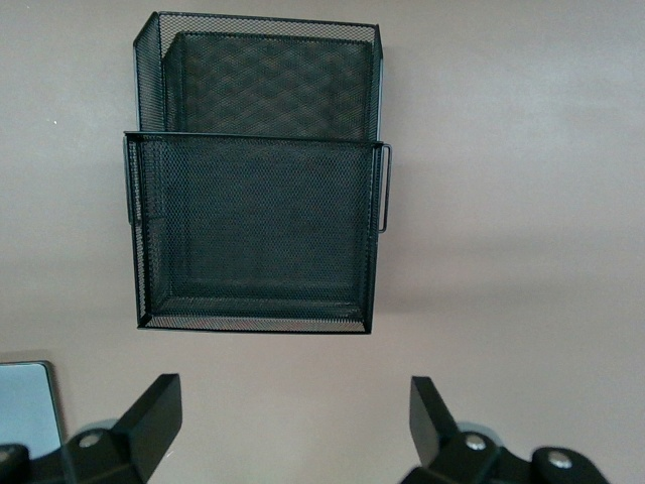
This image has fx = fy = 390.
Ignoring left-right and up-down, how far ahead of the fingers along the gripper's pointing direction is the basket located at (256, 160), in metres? 0.371 metres
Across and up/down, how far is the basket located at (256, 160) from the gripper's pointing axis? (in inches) 3.0 inches to the left, 5.0 inches up
